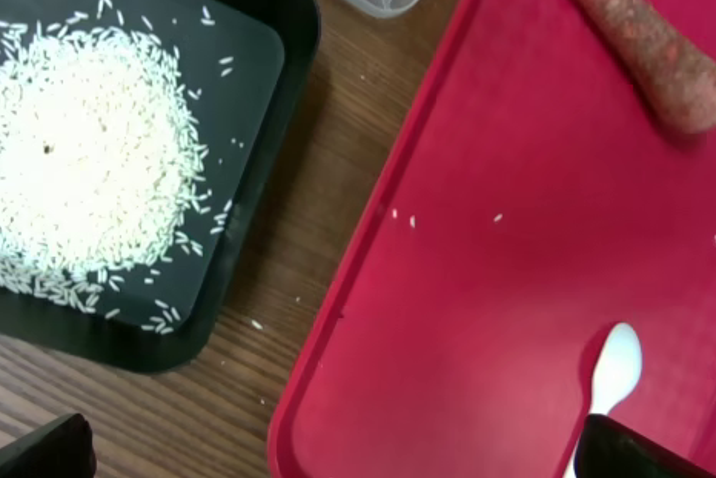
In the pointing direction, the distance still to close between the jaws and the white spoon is 18.5 cm.
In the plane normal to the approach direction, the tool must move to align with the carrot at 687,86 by 19.9 cm to the right and 3.9 cm up.
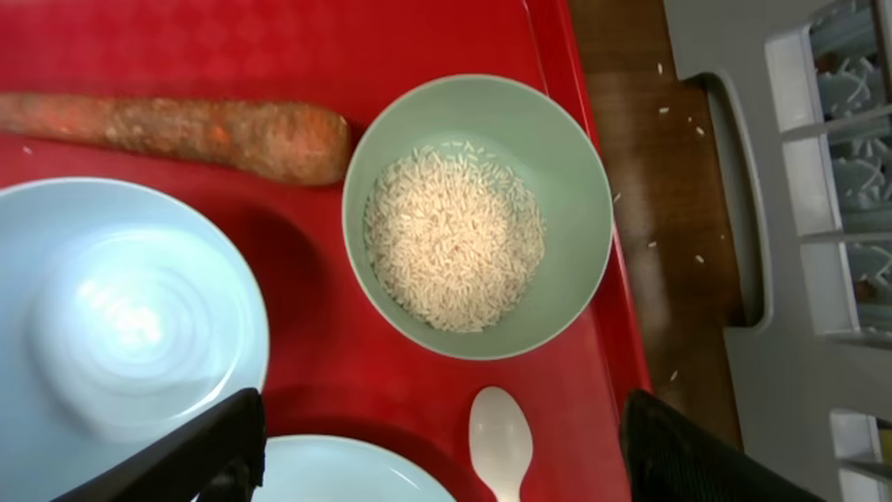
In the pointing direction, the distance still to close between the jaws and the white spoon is 9.8 cm.
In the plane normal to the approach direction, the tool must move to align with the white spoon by 2.8 cm to the right and 11.1 cm down.
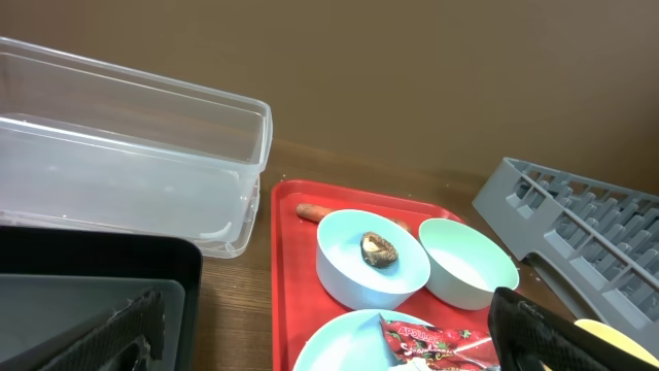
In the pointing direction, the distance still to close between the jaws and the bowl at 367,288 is 15.0 cm.
